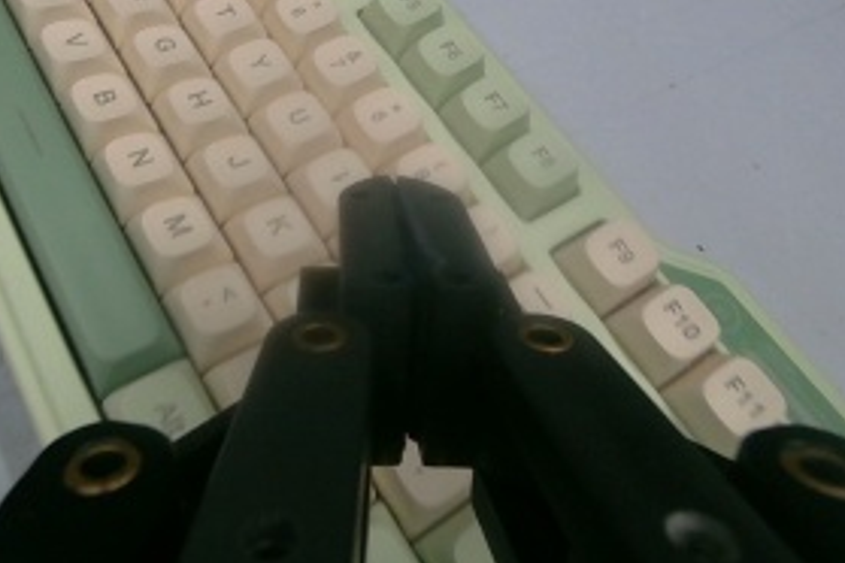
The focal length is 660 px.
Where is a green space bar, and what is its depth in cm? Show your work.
Position in the image: (113, 319)
Edge pixels: (1, 187), (77, 149)
Size in the image = √((77 - 1)² + (187 - 149)²) = 85 px
Real size ≈ 1.7 cm
Depth = focal length · real size / size in the image = 660 · 1.7 / 85 = 13.2 cm
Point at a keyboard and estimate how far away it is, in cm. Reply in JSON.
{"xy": [183, 55], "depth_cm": 16.1}
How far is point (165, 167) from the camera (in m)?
0.14
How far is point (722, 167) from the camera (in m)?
0.23
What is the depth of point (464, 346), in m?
0.08
